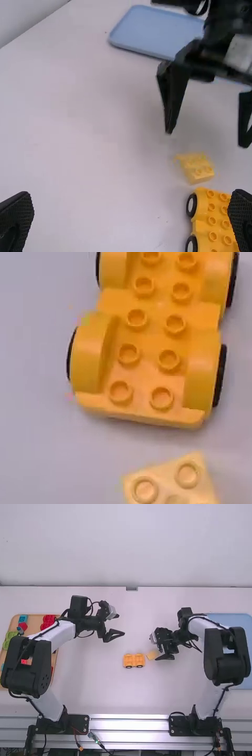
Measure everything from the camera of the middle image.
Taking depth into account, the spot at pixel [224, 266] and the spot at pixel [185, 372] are 48 millimetres apart.
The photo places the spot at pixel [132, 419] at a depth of 167 millimetres.
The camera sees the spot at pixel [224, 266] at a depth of 167 millimetres.
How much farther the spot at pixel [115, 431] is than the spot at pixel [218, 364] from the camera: 24 millimetres.
